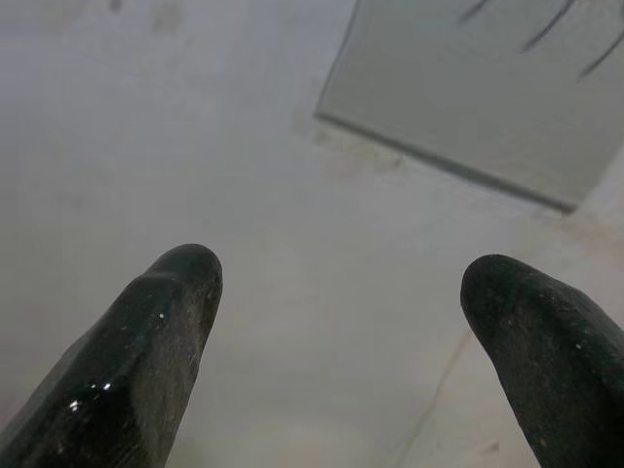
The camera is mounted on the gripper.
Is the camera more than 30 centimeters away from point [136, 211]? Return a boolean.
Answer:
True
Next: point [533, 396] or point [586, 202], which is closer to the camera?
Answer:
point [533, 396]
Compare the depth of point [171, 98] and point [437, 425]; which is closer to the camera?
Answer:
point [171, 98]
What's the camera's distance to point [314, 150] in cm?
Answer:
37.2
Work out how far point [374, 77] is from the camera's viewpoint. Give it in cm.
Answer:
35.0
